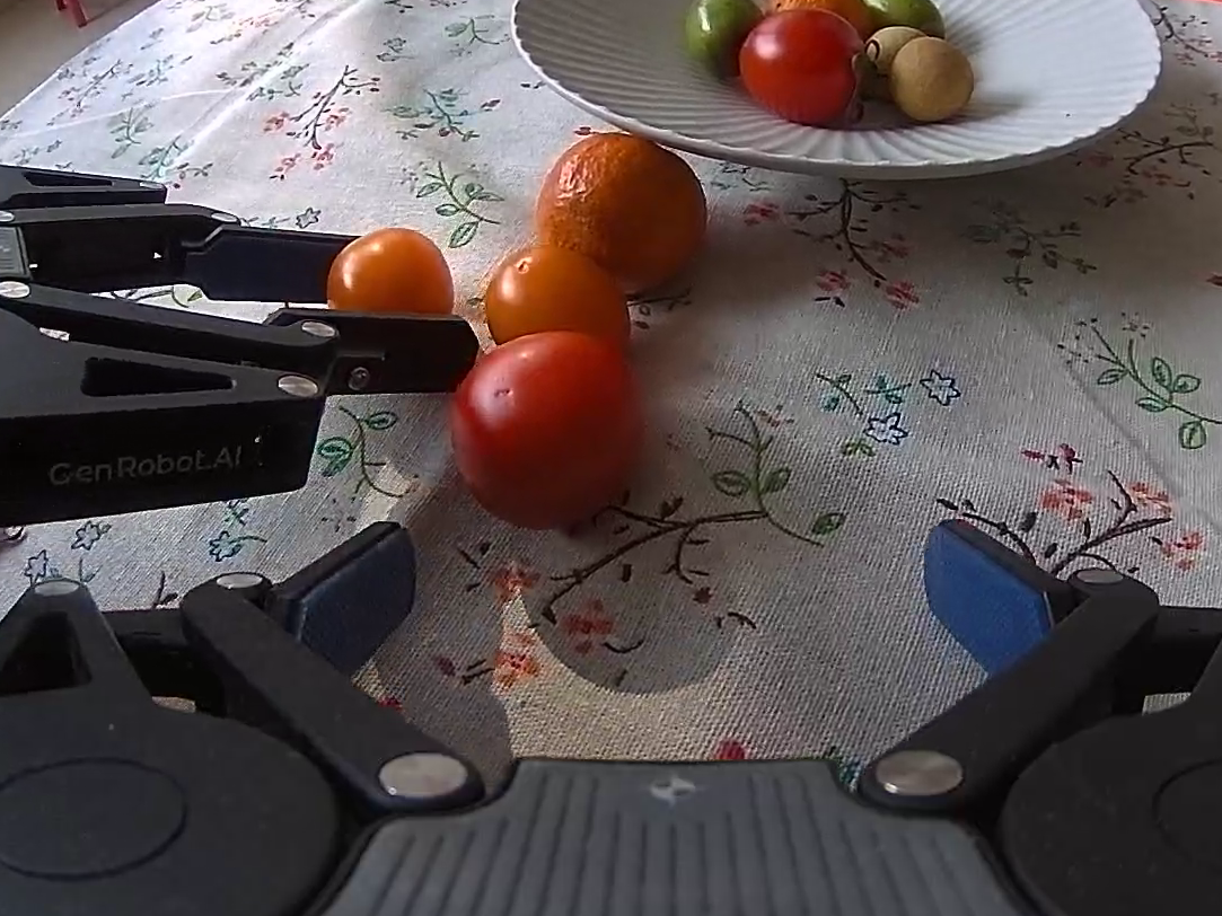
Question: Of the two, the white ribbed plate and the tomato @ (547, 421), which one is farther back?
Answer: The white ribbed plate.

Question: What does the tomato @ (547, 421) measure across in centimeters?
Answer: Approx. 3.7 cm.

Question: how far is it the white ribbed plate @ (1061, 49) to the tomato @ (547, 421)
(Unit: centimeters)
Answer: Approx. 20.6 cm.

